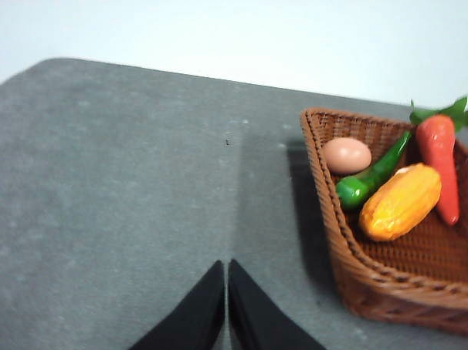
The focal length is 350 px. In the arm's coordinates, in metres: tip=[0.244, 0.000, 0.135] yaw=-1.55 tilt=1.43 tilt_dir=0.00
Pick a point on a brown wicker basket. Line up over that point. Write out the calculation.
Brown wicker basket: pixel (375, 289)
Where the gripper would land: below the picture
Gap right in the picture ~ 0.098 m
Gap up in the picture ~ 0.062 m
Picture right, in the arm's axes = (cos(yaw), sin(yaw)) = (cos(-1.55), sin(-1.55)) = (0.021, -1.000)
Picture up, in the arm's axes = (-sin(yaw), cos(yaw)) = (1.000, 0.021)
Move = gap right * picture right + gap up * picture up = 0.098 * (0.021, -1.000) + 0.062 * (1.000, 0.021) = (0.064, -0.097) m
Target = tip + move = (0.244, 0.000) + (0.064, -0.097) = (0.308, -0.097) m
Distance to move = sqrt(0.064**2 + (-0.097)**2) = 0.116 m
Already lined up (within 0.02 m)? 0.116 >= 0.02, so no
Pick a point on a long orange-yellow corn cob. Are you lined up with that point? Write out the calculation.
Long orange-yellow corn cob: pixel (400, 202)
Where the gripper would land: below the picture
Gap right in the picture ~ 0.161 m
Gap up in the picture ~ 0.170 m
Picture right, in the arm's axes = (cos(yaw), sin(yaw)) = (cos(-1.55), sin(-1.55)) = (0.021, -1.000)
Picture up, in the arm's axes = (-sin(yaw), cos(yaw)) = (1.000, 0.021)
Move = gap right * picture right + gap up * picture up = 0.161 * (0.021, -1.000) + 0.170 * (1.000, 0.021) = (0.173, -0.157) m
Target = tip + move = (0.244, 0.000) + (0.173, -0.157) = (0.417, -0.157) m
Distance to move = sqrt(0.173**2 + (-0.157)**2) = 0.234 m
Lined up (within 0.02 m)? 0.234 >= 0.02, so no
